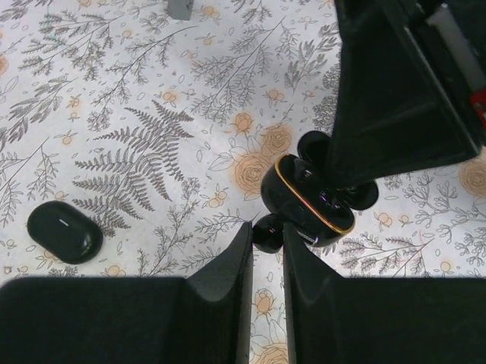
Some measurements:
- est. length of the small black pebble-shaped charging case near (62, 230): 6 centimeters
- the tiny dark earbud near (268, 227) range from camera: 14 centimeters
